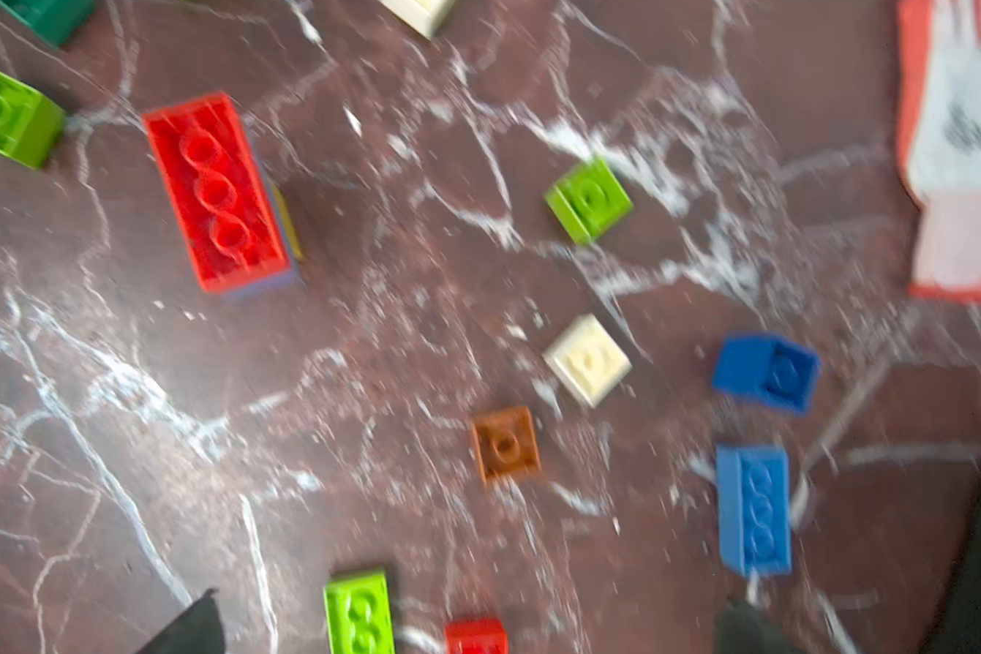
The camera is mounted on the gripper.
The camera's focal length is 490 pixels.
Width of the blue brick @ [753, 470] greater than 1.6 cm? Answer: yes
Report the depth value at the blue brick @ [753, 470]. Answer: Its depth is about 28.7 cm.
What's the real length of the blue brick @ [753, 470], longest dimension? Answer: 6.8 cm, roughly.
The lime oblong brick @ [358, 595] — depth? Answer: The depth is 26.2 cm.
